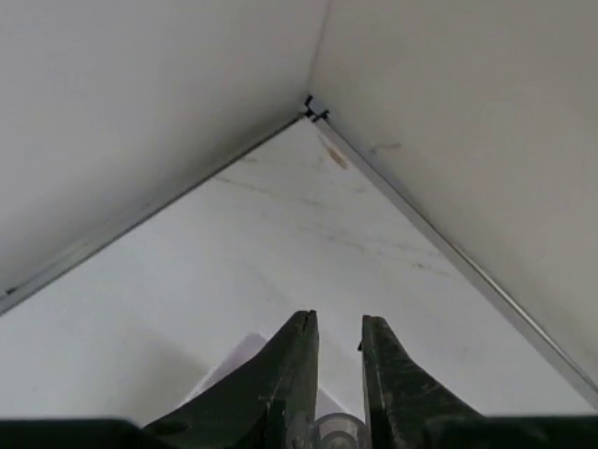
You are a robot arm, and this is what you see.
Q: What's the distance from my viewpoint to the point at (303, 24) in cm? Digits only.
A: 53.7
Q: depth from camera for the point at (78, 225)
(in cm) Digits only.
A: 50.2
Q: quick q: the point at (367, 250) under 78 cm from the cam?
A: yes
Q: Roughly how far is the point at (434, 80) from the point at (303, 24) in the actual scene in cm? Digits only.
A: 13.8
Q: what's the real distance the point at (367, 250) to the point at (78, 225)
(in cm) Digits only.
A: 26.6
